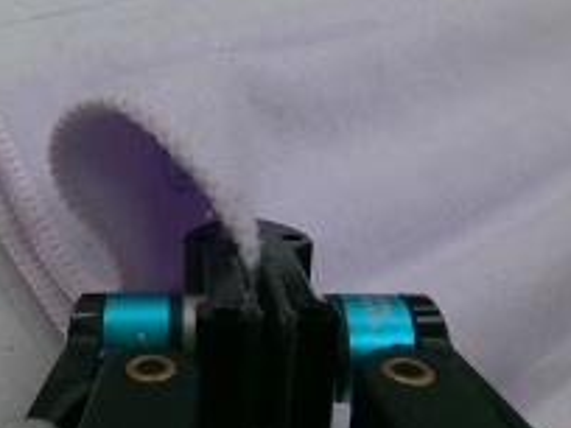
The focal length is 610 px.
Operator: Identify the one closer to the camera: the spot at pixel x=57, y=222 or the towel at pixel x=426, y=132.
Robot: spot at pixel x=57, y=222
Operator: Identify the one closer to the camera: the spot at pixel x=480, y=398 or the spot at pixel x=505, y=258.
Robot: spot at pixel x=480, y=398
Operator: Identify the one closer to the camera: the spot at pixel x=239, y=306 or the spot at pixel x=536, y=407.
Robot: spot at pixel x=239, y=306
Operator: Identify the one closer to the camera: the spot at pixel x=258, y=415 or the spot at pixel x=281, y=141.
Robot: spot at pixel x=258, y=415
Operator: I need the actual distance from the towel at pixel x=426, y=132 to the spot at pixel x=239, y=306, not the on-screen one. [inches] Just the number.
Robot: 5.7
